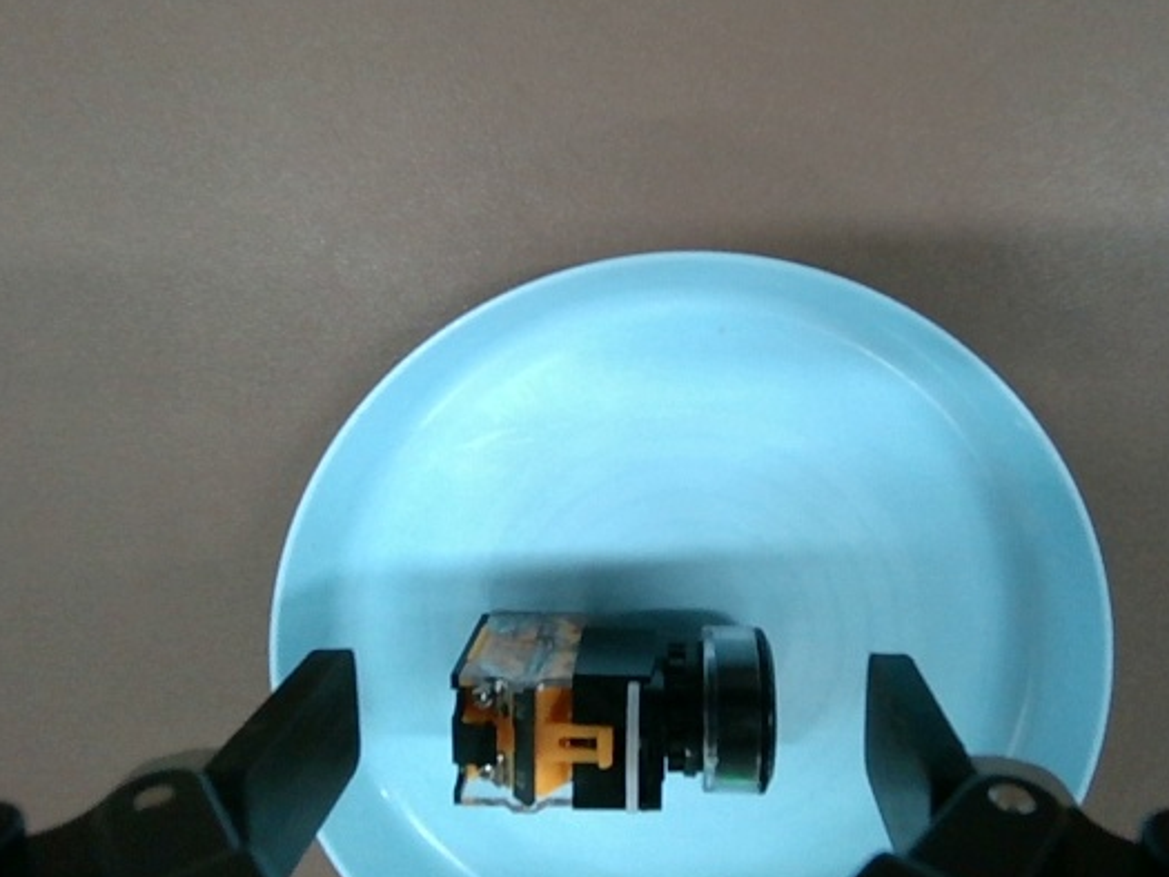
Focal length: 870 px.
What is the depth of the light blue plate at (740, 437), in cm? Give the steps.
Real span ≈ 17.9 cm
Edge pixels: (279, 576), (1103, 576)
Span in the image = 1103 - 279 = 824 px
Distance = focal length × real span / span in the image = 870 × 17.9 / 824 = 18.9 cm
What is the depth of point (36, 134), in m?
0.195
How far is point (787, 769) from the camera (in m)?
0.207
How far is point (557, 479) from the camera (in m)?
0.197
